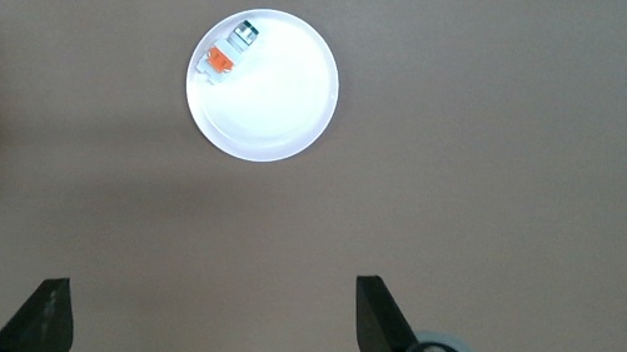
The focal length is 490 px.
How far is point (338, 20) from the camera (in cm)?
59.7
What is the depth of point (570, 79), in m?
0.59
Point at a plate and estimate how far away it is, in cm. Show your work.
Location: (282, 114)
Endpoints: (185, 85), (338, 85)
Size in pixels = 338 - 185 = 153 px
Physical size ≈ 18.7 cm
Depth = focal length × physical size / size in pixels = 490 × 18.7 / 153 = 59.9 cm
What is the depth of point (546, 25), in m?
0.59
